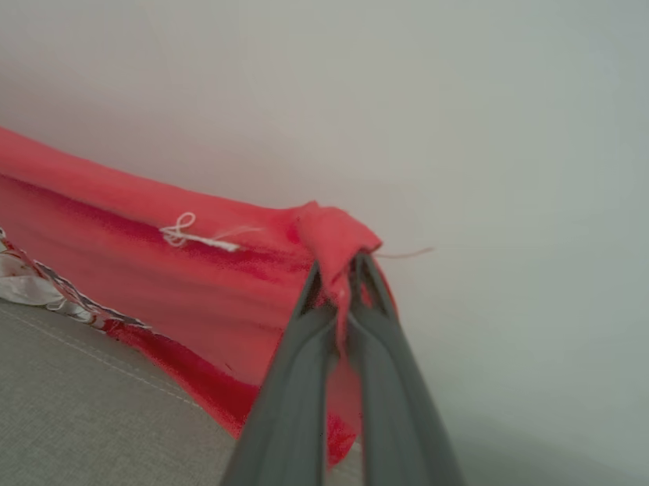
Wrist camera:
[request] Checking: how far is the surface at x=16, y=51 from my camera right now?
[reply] It's roughly 10 in from the lens.
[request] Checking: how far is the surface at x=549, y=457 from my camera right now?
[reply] It's roughly 14 in from the lens.
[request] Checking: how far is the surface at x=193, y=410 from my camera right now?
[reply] It's roughly 11 in from the lens.
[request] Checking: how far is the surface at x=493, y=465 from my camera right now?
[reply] It's roughly 15 in from the lens.
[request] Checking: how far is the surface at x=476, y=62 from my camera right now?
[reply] It's roughly 7 in from the lens.
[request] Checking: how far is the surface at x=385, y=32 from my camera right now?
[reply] It's roughly 7 in from the lens.
